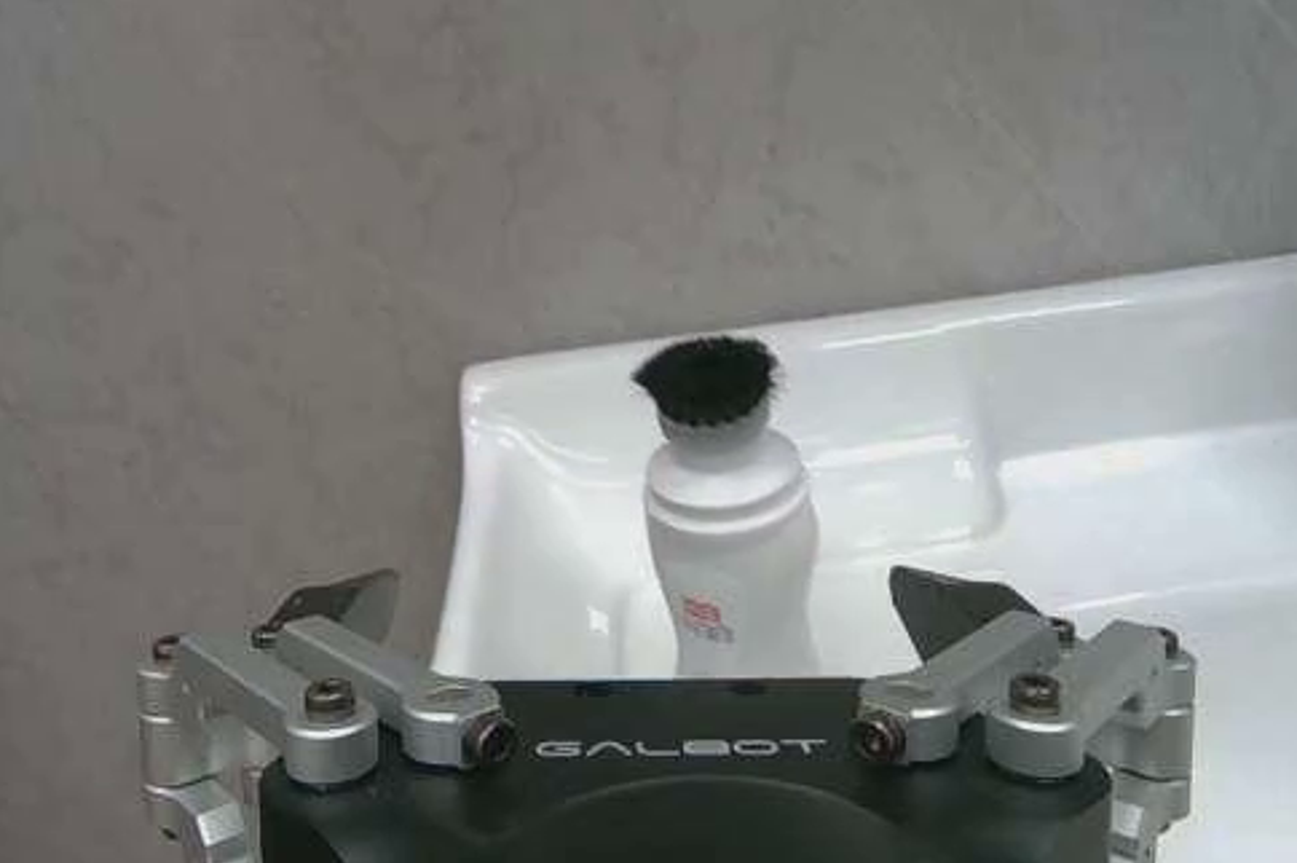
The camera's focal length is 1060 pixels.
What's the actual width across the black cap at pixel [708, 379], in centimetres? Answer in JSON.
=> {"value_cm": 3.0}
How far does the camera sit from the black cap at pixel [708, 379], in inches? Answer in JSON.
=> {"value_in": 9.5}
